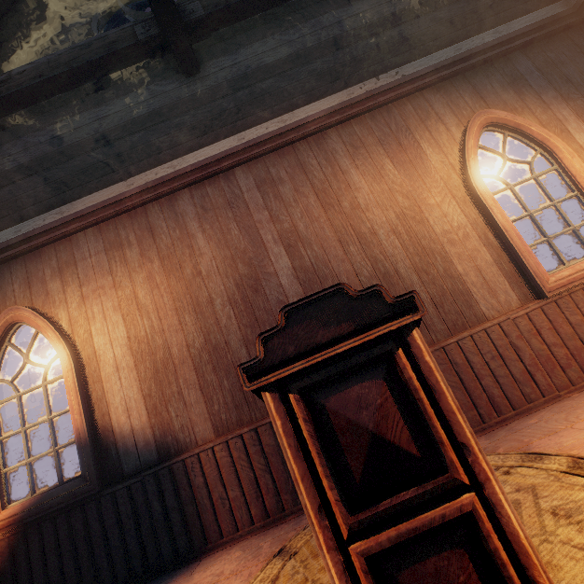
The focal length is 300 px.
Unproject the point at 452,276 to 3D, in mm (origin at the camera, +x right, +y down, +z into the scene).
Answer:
(1723, -167, 3195)

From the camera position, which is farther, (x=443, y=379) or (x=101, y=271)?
(x=101, y=271)

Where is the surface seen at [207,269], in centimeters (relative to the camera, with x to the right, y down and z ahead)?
(-98, -27, 346)

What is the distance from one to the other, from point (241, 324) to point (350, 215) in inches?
69.3

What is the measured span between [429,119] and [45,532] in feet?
20.0

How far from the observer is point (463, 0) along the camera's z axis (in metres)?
4.18

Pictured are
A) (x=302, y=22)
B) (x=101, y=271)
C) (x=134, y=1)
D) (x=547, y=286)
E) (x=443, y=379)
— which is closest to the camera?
(x=443, y=379)

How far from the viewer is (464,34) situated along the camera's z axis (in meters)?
4.04

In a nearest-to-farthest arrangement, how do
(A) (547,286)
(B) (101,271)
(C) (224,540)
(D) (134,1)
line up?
(C) (224,540) → (A) (547,286) → (B) (101,271) → (D) (134,1)

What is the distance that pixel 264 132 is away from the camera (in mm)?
3764

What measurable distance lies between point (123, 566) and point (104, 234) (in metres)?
3.47

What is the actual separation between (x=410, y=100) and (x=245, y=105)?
2145mm

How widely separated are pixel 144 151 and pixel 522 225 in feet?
130

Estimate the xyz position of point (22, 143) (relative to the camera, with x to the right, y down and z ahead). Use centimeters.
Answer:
(-380, -210, 423)

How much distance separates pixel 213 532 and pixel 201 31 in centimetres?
574

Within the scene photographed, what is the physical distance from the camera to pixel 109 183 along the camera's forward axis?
155 inches

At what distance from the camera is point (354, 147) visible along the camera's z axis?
3.70 metres

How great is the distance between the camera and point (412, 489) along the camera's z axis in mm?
951

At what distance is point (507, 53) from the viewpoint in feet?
12.5

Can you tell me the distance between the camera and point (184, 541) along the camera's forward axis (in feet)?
9.06

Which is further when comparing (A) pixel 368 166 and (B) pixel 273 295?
(A) pixel 368 166

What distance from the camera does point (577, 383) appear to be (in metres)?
2.80

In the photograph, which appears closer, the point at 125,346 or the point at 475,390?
the point at 475,390
